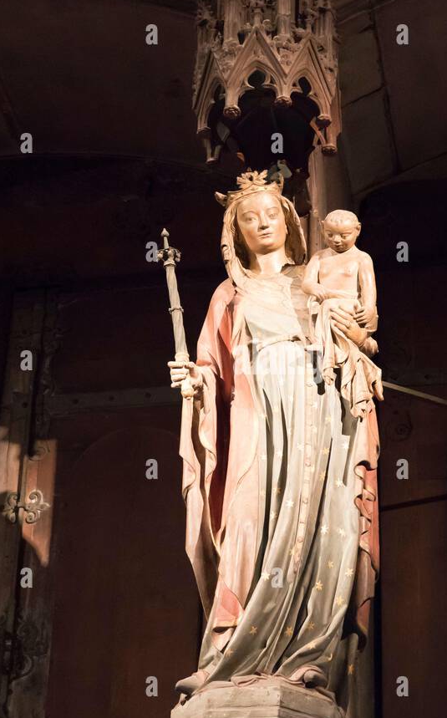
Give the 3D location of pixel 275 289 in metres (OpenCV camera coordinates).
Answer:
(0.21, -0.28, 6.93)

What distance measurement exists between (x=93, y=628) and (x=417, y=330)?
221cm

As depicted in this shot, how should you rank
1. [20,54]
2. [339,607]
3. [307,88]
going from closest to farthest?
[339,607], [307,88], [20,54]

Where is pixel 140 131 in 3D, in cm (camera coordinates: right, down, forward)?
(-43, -117, 894)

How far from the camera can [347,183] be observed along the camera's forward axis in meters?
8.53

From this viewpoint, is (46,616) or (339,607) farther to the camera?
(46,616)

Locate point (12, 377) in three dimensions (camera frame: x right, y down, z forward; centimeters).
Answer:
(-110, 10, 904)

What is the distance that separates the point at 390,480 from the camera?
27.4 feet

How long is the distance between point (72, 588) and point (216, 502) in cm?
203

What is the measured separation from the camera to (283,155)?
753cm

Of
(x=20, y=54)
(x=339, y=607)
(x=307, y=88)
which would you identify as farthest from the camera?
(x=20, y=54)

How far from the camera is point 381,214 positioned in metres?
8.99

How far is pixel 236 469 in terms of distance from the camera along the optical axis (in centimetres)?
641

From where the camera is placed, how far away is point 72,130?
9.04m

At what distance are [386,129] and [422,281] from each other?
32.6 inches

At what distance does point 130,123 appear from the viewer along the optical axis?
8.89m

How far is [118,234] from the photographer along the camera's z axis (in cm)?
924

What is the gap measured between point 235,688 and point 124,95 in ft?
12.6

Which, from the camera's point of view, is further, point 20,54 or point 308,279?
point 20,54

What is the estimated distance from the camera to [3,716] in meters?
8.08

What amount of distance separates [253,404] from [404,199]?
2.77 metres

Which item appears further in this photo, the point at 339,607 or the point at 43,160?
the point at 43,160

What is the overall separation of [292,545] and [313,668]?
50 cm
